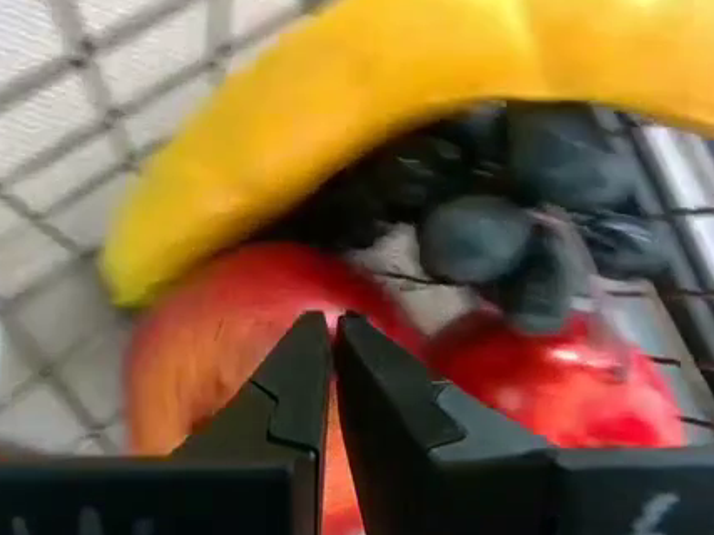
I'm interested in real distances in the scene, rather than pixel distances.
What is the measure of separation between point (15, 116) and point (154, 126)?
4.2cm

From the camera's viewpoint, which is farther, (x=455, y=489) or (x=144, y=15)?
(x=144, y=15)

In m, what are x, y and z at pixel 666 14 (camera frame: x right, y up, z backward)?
(0.046, 0.038, -0.086)

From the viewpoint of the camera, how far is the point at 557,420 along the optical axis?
0.14 metres

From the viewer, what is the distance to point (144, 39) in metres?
0.17

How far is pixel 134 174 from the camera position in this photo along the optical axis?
0.17 metres

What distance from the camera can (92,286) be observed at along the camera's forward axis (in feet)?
0.54

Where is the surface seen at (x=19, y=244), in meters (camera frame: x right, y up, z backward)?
(-0.104, 0.007, -0.156)

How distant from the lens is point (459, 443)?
0.204 feet

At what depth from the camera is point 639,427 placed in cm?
15.1

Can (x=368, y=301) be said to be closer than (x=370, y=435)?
No

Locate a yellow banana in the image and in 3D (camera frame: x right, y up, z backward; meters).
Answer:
(427, 71), at (0.012, 0.035, -0.097)

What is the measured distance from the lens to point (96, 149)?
0.535ft

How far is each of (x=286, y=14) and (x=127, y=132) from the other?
6.9 centimetres

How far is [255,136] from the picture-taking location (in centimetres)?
10.5

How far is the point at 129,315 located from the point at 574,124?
0.448 feet

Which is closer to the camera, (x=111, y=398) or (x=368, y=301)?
(x=368, y=301)

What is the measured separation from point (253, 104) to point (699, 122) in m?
0.08
